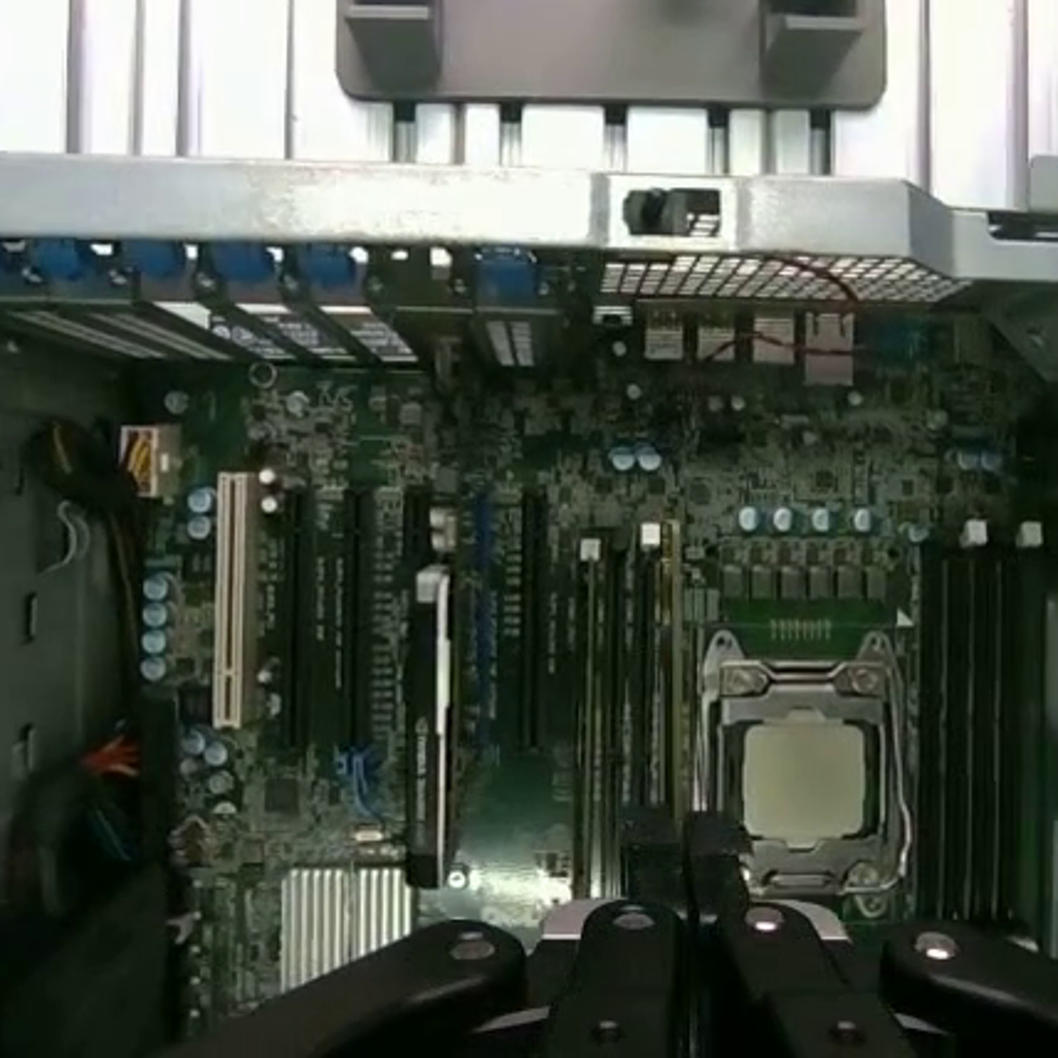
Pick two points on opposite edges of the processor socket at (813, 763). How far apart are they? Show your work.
True size ≈ 7.1 cm
Edges: (705, 763), (901, 763)
Size in the image = 901 - 705 = 196 px
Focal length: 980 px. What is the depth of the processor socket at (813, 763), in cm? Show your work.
Distance from the camera = focal length · true size / size in the image = 980 · 7.1 / 196 = 35.5 cm
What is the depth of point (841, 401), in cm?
35.6
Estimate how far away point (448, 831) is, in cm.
27.4
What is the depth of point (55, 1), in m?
0.359
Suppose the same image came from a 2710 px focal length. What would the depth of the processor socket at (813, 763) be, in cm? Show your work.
Distance from the camera = focal length · true size / size in the image = 2710 · 7.1 / 196 = 98.2 cm
